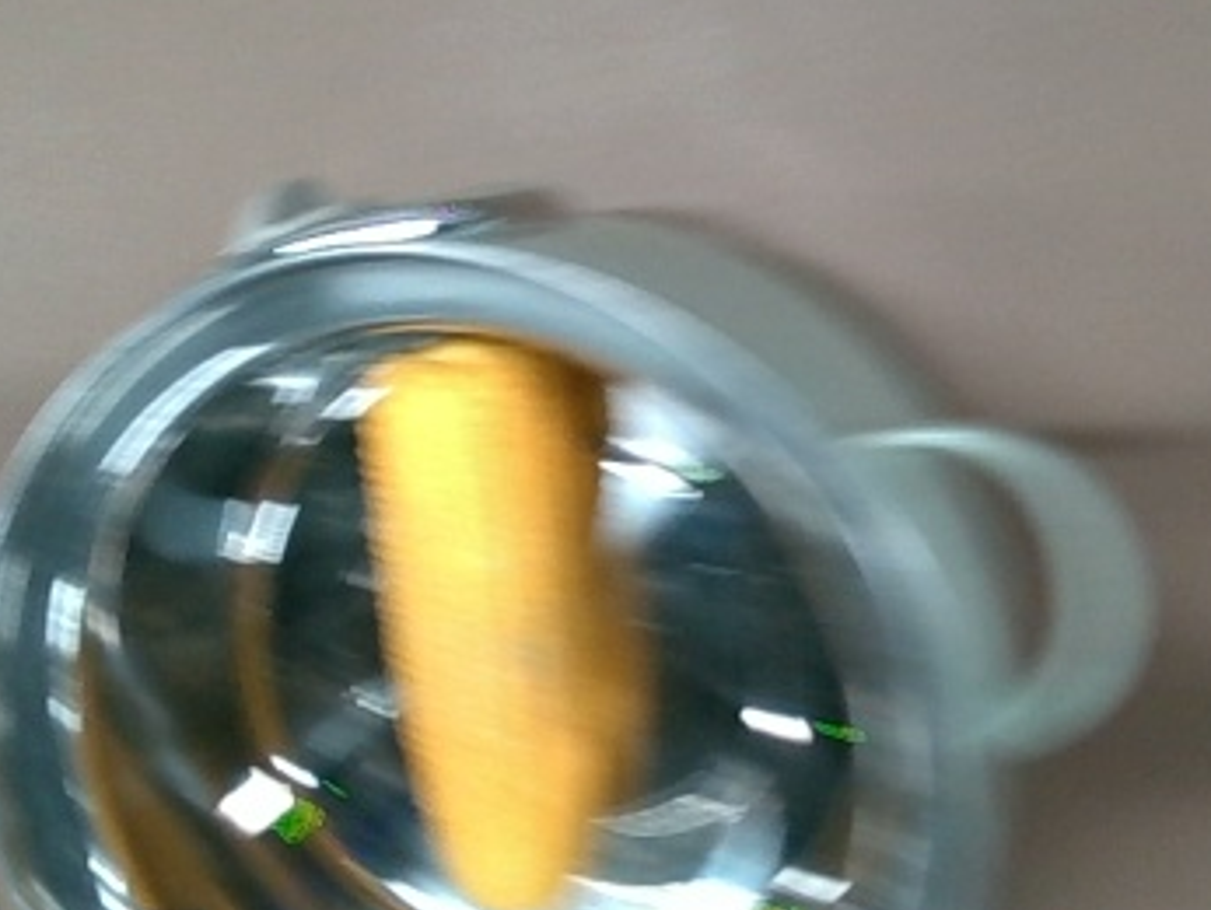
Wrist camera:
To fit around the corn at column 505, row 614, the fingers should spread 6 cm.
